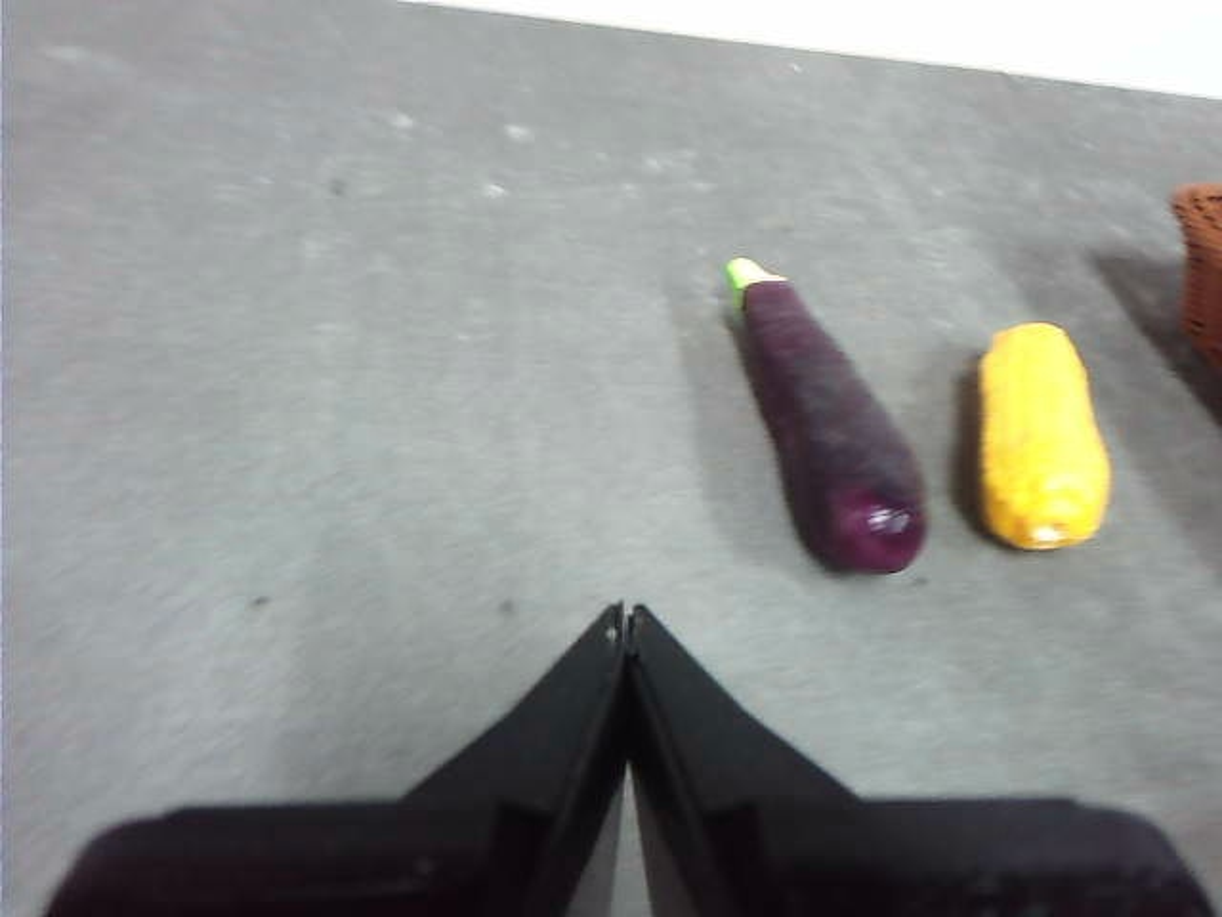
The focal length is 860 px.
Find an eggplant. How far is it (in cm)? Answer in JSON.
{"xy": [850, 472], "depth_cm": 29.3}
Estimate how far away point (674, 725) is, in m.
0.093
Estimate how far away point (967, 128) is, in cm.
63.6
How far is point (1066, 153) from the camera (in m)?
0.632
